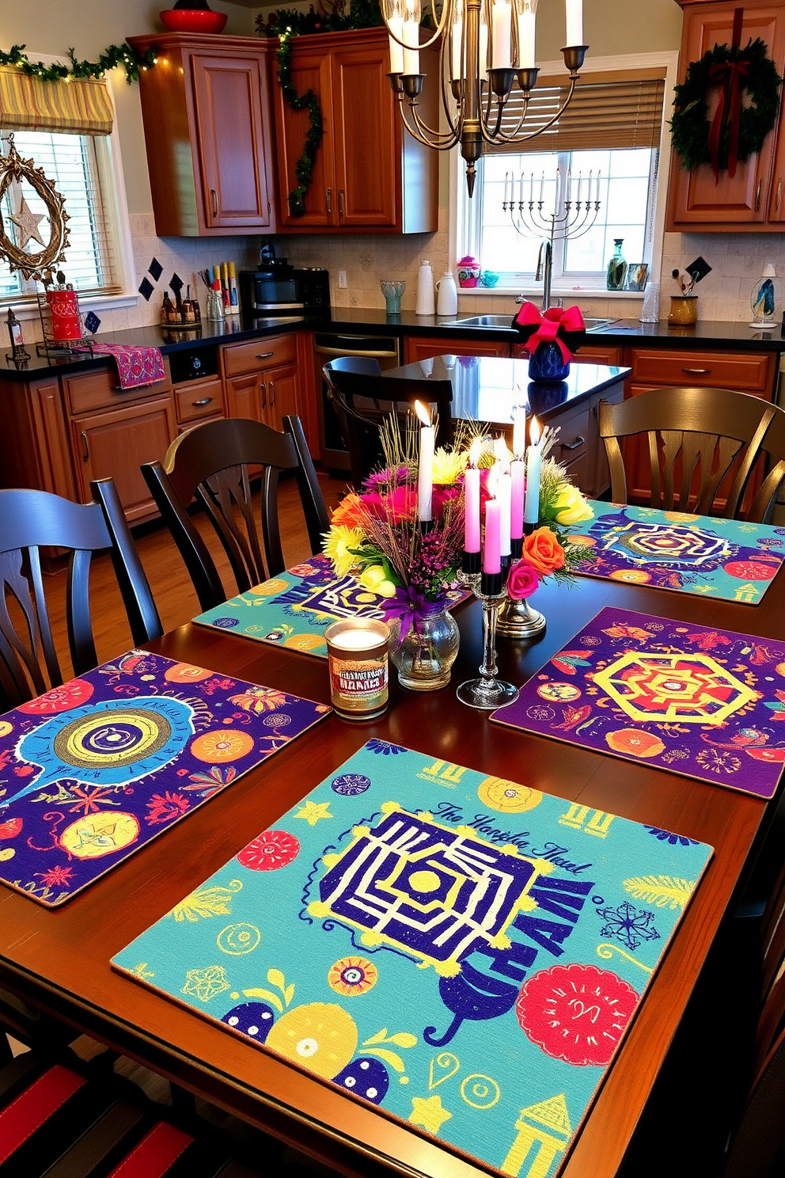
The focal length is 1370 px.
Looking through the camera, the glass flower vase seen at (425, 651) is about 180.1 cm away.
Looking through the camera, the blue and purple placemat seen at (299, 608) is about 207.9 cm away.
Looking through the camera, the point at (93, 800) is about 159.5 cm away.
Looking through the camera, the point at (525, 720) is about 172.9 cm away.
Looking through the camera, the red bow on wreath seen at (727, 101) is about 406.6 cm away.
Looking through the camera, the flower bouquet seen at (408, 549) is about 172.8 cm away.
